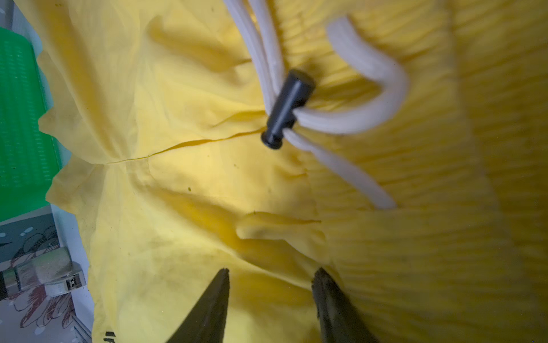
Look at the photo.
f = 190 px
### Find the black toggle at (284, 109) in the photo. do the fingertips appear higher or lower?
Lower.

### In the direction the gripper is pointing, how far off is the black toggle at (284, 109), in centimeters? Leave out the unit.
1.1

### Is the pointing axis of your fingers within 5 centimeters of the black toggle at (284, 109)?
No.

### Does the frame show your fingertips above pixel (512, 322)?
Yes.

